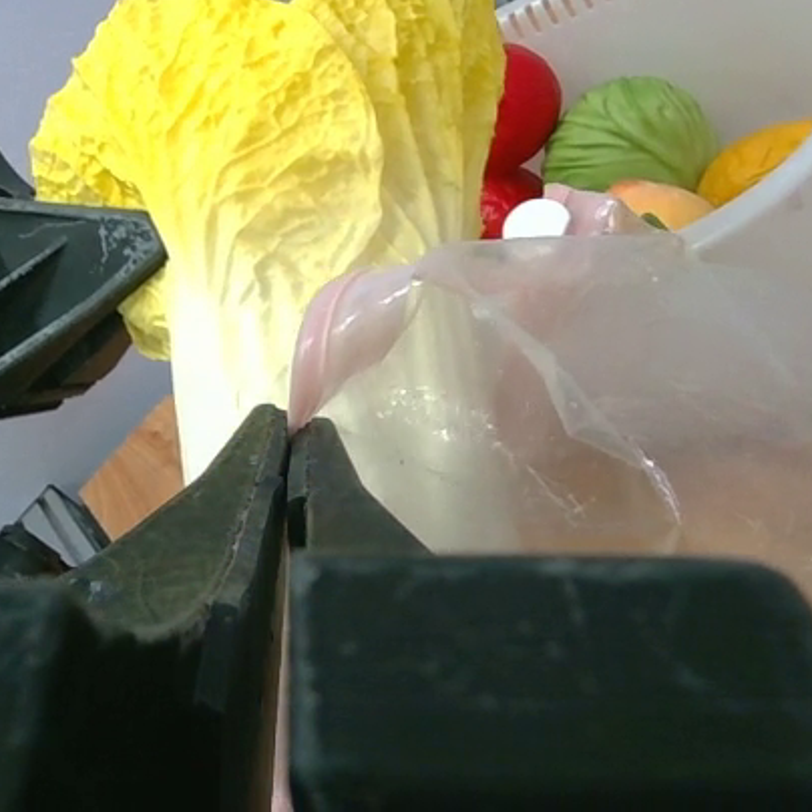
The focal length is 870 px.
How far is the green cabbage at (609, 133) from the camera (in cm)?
49.2
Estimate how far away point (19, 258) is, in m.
0.260
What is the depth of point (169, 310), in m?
0.223
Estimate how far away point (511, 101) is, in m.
0.520
